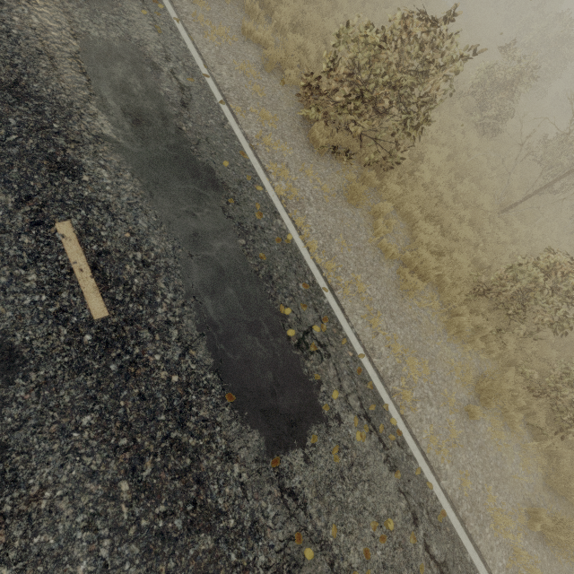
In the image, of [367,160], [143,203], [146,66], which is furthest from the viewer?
[367,160]

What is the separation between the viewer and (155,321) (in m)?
4.07

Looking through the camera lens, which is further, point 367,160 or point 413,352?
point 367,160

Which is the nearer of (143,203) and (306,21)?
(143,203)

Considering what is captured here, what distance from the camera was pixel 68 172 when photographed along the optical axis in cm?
432

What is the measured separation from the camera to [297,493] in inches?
159

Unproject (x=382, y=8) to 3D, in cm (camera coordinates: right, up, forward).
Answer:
(415, 1209, 1246)

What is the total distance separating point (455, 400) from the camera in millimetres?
6082

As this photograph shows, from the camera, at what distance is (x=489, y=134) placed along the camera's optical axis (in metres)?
12.5

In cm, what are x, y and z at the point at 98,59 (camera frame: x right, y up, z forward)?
(-349, 420, 530)

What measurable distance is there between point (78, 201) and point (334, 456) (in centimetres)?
544

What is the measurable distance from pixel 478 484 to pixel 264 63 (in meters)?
11.2

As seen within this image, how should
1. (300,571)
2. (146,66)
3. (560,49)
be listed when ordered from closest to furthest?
(300,571)
(146,66)
(560,49)

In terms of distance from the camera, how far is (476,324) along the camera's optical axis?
295 inches

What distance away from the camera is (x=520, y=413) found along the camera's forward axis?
657 cm

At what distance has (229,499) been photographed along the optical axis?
367 cm

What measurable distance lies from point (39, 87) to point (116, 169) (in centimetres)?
179

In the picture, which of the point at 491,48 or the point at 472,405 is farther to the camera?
the point at 491,48

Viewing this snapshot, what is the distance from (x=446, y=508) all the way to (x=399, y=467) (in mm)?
1180

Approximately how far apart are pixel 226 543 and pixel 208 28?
10.6m

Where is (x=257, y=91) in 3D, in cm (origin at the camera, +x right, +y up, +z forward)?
(-74, 495, 724)

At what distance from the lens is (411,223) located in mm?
8203

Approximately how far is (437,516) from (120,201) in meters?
7.38
